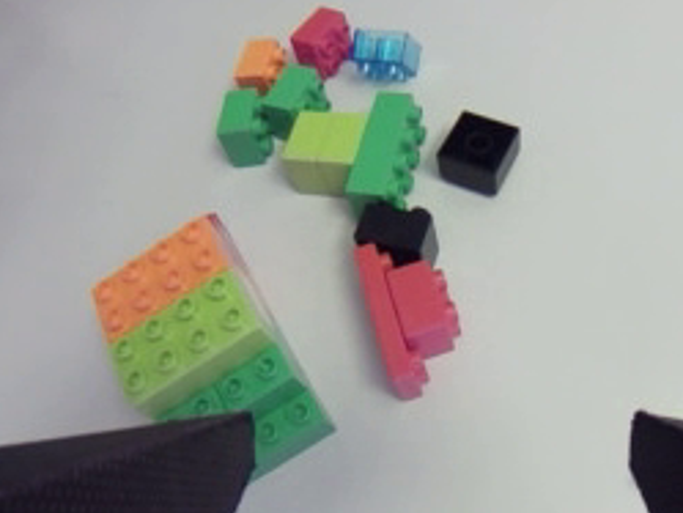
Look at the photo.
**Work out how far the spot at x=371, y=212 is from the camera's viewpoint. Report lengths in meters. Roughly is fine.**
approx. 0.28 meters

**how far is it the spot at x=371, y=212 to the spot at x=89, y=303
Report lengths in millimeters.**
approx. 173 millimeters

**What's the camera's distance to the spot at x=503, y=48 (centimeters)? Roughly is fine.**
approx. 35 centimeters

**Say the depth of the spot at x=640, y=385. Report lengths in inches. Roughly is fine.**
approx. 9 inches

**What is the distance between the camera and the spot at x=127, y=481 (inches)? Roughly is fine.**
approx. 3 inches

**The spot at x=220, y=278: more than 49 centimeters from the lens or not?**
nope

